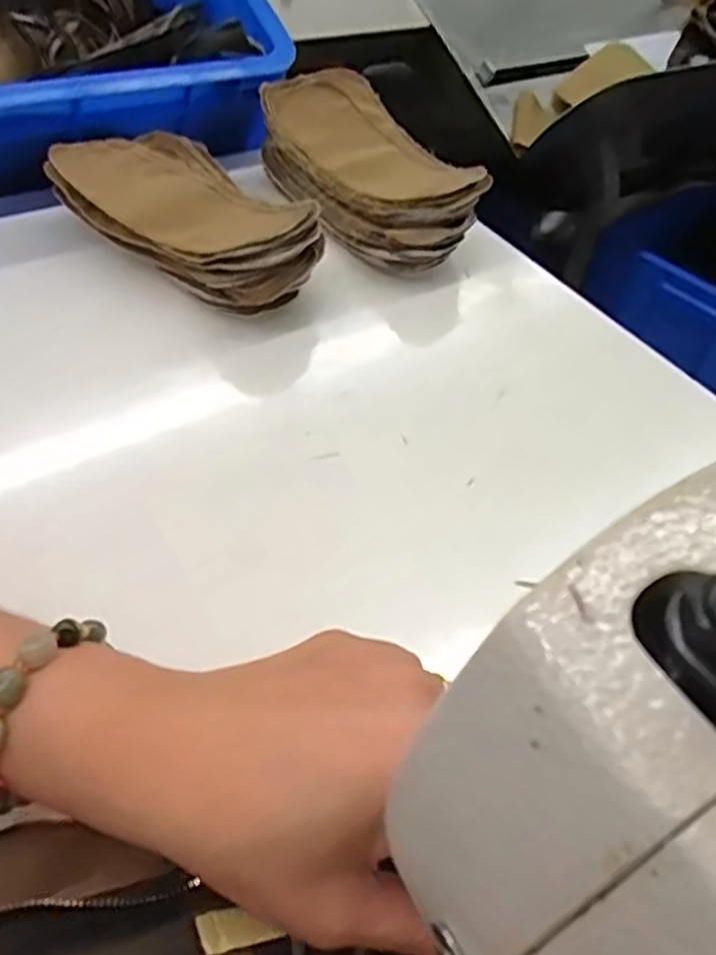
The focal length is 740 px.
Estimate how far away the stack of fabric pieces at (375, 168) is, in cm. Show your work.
Edge pixels: (260, 86), (461, 239)
True span ≈ 19.0 cm
Span in the image = √((461 − 260)² + (239 − 86)²) = 253 px
Depth = focal length × true span ÷ span in the image = 740 × 19.0 ÷ 253 = 55.6 cm
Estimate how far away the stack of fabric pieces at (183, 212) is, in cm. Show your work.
Edge pixels: (50, 146), (308, 278)
True span ≈ 19.6 cm
Span in the image = √((308 − 50)² + (278 − 146)²) = 290 px
Depth = focal length × true span ÷ span in the image = 740 × 19.6 ÷ 290 = 50.0 cm
